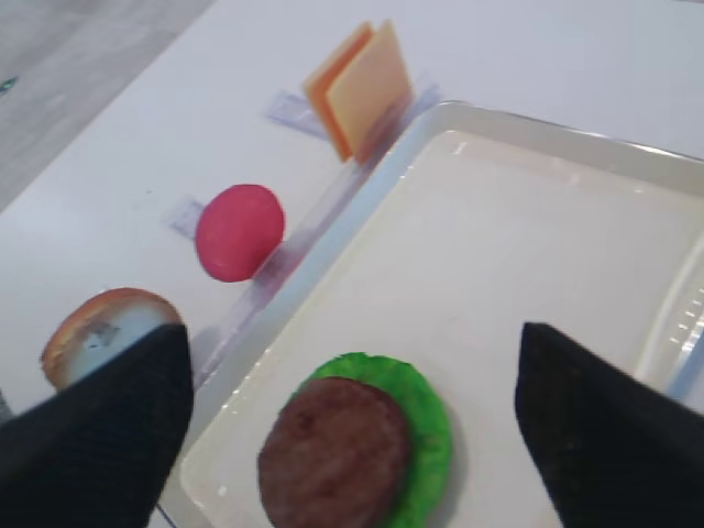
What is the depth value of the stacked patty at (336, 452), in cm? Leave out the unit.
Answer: 31.4
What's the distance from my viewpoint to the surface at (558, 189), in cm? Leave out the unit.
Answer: 38.6
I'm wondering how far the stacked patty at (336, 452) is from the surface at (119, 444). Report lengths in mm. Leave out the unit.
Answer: 243
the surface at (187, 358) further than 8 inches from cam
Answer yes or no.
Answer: no
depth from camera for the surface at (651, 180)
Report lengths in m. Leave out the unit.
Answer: 0.359
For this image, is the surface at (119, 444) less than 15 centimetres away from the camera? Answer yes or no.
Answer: yes
